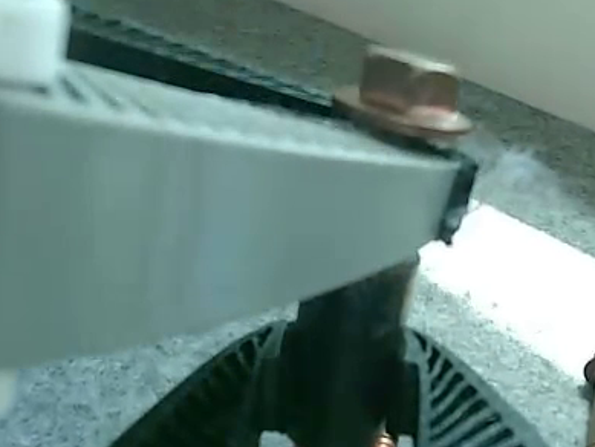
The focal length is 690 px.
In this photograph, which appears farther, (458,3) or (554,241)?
(458,3)

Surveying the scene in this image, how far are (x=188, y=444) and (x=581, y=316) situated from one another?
0.258 metres

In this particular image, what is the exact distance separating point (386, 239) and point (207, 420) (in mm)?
37

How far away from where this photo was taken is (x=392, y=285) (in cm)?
10.8

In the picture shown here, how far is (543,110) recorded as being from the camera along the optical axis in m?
0.483

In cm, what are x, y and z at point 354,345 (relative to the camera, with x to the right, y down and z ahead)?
(0.9, 2.0, 11.1)

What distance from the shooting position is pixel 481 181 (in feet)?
1.310

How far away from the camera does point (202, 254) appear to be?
2.63 inches

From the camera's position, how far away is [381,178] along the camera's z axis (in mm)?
84

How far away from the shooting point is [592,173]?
41.3 cm

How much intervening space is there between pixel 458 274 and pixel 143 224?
28.3 cm

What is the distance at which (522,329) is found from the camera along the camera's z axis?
299 millimetres

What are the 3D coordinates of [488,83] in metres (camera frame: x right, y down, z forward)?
(0.144, -0.106, 0.509)

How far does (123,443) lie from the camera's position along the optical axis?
9.4 cm

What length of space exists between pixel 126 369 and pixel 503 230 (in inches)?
7.94

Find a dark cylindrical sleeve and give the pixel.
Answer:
(346, 385)

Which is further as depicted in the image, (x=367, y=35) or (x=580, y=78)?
(x=367, y=35)

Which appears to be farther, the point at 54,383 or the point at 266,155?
the point at 54,383
